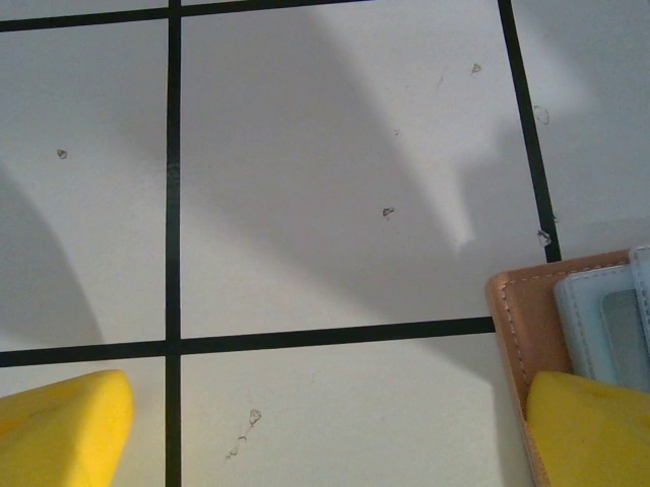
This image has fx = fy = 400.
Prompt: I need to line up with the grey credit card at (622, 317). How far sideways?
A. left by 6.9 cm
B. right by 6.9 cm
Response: B.

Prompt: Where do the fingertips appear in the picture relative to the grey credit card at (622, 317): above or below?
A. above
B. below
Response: B.

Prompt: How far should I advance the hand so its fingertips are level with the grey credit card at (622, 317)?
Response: 0.8 cm

